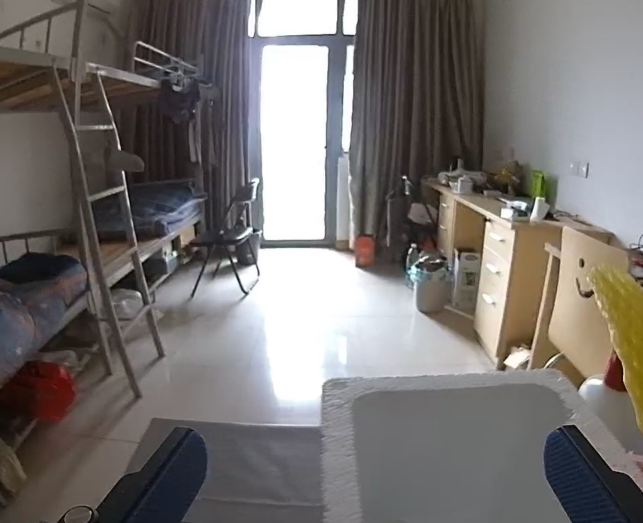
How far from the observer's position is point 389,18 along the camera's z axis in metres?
3.170

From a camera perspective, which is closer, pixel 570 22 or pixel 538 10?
pixel 570 22

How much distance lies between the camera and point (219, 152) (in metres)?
3.437

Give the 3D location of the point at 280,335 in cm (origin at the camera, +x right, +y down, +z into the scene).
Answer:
(-22.9, 40.8, 225.3)

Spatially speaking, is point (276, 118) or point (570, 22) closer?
point (570, 22)

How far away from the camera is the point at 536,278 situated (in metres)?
1.656

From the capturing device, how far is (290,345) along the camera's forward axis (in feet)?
7.028

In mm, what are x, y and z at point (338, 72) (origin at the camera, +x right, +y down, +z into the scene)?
(108, -1729, 3472)

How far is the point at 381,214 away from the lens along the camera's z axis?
3.517 meters

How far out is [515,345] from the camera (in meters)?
1.778

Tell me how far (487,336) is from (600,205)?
91.4 centimetres

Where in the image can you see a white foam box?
[344, 512]

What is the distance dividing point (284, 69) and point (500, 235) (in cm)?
265.0

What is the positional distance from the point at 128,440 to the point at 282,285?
1748mm

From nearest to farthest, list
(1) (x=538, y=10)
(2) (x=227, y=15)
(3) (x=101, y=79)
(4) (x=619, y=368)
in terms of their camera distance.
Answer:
(4) (x=619, y=368) → (3) (x=101, y=79) → (1) (x=538, y=10) → (2) (x=227, y=15)

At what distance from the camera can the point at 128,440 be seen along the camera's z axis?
1.374 meters

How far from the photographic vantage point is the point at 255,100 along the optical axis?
3.485m

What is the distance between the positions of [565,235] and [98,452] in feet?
6.058
